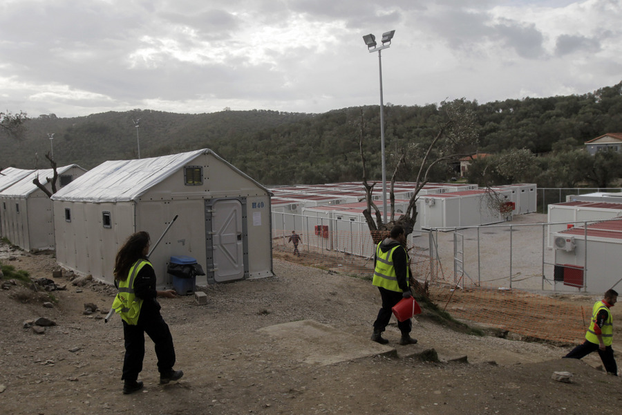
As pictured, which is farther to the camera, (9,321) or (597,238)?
(597,238)

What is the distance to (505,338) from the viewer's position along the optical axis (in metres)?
9.49

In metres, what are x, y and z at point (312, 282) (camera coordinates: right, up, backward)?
(0.03, -1.82, -11.32)

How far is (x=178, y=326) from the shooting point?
24.6ft

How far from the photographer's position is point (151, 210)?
9.51m

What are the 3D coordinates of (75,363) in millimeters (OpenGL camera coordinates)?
(-2702, -1789, -5359)

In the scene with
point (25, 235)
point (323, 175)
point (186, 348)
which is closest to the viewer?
point (186, 348)

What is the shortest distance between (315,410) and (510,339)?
689cm

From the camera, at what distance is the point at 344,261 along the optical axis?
1762cm

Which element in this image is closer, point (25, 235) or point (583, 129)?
point (25, 235)

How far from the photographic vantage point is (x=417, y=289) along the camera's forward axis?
33.8 ft

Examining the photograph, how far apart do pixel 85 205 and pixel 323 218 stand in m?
10.5

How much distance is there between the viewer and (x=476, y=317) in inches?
426

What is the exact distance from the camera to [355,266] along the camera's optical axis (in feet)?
53.9

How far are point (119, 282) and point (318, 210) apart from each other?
17.8 metres

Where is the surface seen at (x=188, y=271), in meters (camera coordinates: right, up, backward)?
(-2.44, -1.27, -9.29)

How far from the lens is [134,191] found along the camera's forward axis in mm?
9547

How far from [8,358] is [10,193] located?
14565 millimetres

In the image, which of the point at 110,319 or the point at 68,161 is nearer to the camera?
the point at 110,319

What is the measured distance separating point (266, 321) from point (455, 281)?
864 centimetres

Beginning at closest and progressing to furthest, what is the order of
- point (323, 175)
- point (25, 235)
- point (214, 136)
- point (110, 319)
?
point (110, 319)
point (25, 235)
point (323, 175)
point (214, 136)

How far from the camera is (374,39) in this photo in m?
15.5

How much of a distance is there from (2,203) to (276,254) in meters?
11.2
